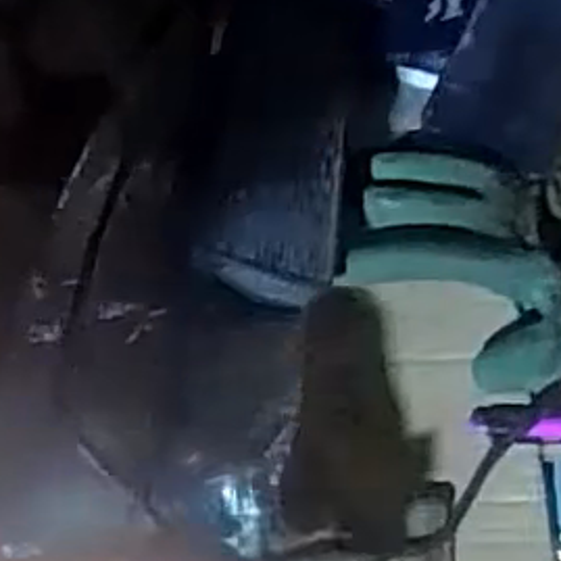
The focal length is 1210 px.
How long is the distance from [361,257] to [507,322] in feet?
0.285

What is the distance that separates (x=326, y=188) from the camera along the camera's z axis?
1.995ft

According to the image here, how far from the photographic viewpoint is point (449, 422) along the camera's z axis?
2.020 ft

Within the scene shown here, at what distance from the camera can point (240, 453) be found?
0.570 metres

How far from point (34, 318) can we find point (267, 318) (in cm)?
11.7

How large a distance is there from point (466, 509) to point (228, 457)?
0.121 m

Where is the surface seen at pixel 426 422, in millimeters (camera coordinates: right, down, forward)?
(72, 71, 616)

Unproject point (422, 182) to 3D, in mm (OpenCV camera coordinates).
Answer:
(74, -52, 643)

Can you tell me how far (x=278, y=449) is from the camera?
574mm

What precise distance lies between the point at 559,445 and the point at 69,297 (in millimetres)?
254

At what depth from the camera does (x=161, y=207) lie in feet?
2.047

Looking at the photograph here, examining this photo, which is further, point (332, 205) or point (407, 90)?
point (407, 90)

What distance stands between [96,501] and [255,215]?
155 millimetres

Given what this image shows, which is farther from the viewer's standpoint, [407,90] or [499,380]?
[407,90]

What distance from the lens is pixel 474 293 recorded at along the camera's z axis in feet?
2.121

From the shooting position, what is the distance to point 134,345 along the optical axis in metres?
0.597

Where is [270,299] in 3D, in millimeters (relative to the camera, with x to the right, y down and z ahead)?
(-5, 9, 595)

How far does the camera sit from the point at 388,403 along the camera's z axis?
2.036 ft

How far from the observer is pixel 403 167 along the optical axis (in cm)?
64.6

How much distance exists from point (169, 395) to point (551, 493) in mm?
196
